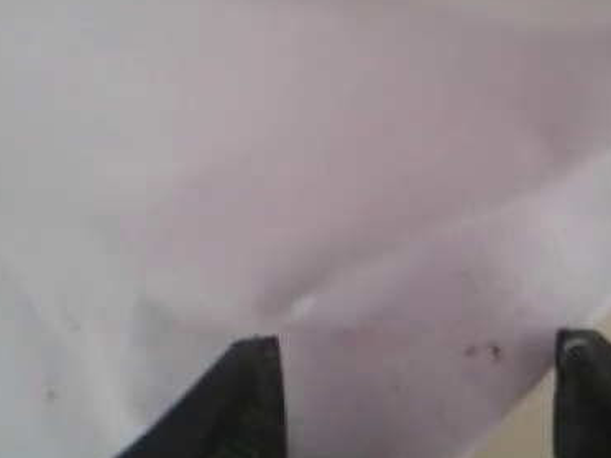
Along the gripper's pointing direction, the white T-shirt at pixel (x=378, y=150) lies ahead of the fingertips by 2in.
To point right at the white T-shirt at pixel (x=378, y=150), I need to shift 0in left and 1in up.
